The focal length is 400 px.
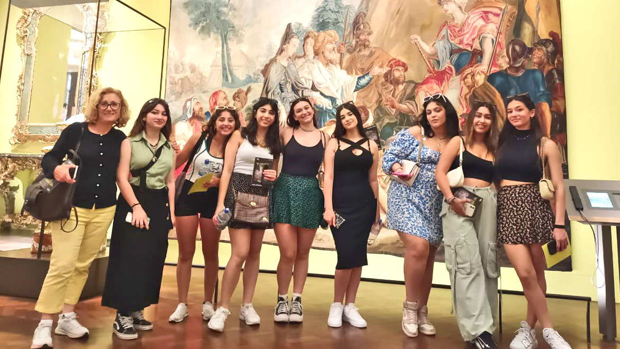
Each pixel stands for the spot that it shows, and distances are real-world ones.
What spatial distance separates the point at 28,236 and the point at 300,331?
12.5 feet

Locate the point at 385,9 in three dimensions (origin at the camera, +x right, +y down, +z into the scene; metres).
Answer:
(1.20, -2.63, 6.43)

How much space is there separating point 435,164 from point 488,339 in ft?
4.37

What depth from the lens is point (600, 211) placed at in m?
3.25

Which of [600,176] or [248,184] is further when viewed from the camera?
[600,176]

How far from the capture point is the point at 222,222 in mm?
3200

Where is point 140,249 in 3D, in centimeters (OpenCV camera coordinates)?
(-127, 56, 303)

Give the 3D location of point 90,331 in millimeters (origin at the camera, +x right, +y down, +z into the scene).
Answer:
(-1702, 1216, 3123)

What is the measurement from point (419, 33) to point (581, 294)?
14.0 feet

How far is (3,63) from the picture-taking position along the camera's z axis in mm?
5442

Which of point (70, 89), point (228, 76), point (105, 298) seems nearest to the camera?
point (105, 298)

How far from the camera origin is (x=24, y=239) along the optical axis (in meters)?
5.00

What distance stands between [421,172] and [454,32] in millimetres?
3720

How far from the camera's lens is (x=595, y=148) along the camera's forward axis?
534 cm

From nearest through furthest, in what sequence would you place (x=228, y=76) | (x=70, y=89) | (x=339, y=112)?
1. (x=339, y=112)
2. (x=70, y=89)
3. (x=228, y=76)

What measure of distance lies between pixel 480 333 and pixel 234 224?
6.53 feet

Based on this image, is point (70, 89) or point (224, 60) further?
point (224, 60)

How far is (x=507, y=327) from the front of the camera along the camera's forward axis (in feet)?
12.1

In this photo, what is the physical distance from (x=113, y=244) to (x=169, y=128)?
994mm

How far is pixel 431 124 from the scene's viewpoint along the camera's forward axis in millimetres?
3313

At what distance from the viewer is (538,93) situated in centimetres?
557

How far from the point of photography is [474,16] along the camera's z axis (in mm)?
6013
